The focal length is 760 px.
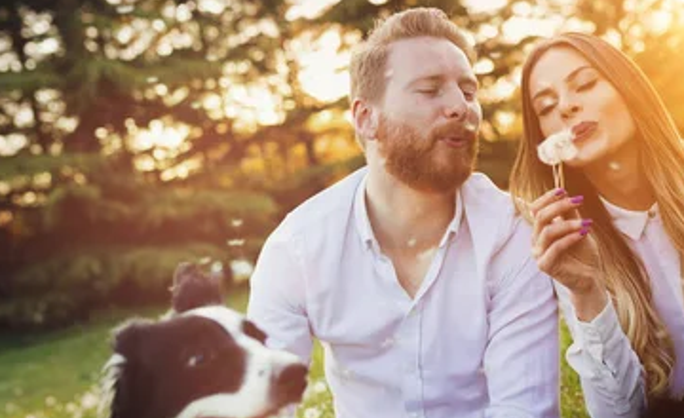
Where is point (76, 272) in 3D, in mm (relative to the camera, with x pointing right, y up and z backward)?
(-6269, -1551, -18880)

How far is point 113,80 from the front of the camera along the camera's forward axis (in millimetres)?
20133

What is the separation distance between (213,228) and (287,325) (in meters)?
17.7

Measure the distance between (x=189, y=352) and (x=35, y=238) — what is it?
20386mm

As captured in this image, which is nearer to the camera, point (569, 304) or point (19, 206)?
point (569, 304)

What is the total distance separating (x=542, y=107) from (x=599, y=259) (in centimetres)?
67

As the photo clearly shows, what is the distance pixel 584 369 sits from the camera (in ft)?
8.02

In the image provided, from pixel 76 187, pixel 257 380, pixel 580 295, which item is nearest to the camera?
pixel 257 380

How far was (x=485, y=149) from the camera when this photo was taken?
1743 cm

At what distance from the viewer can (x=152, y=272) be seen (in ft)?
61.4

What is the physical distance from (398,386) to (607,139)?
4.00 ft

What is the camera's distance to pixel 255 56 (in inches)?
862

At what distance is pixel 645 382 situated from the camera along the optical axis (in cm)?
261

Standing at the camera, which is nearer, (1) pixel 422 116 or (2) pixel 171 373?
(2) pixel 171 373

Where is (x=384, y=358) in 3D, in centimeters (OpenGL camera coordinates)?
(16, -56, -281)

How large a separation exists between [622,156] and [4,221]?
2164cm

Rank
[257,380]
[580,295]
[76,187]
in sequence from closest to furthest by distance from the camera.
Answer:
[257,380] → [580,295] → [76,187]

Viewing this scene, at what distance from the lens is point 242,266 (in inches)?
94.2

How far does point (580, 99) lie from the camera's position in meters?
2.81

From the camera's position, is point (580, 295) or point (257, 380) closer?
point (257, 380)

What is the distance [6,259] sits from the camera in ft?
70.8

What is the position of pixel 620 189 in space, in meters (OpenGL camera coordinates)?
(1.13, 0.08, -3.00)

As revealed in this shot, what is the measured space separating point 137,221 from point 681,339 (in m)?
18.2
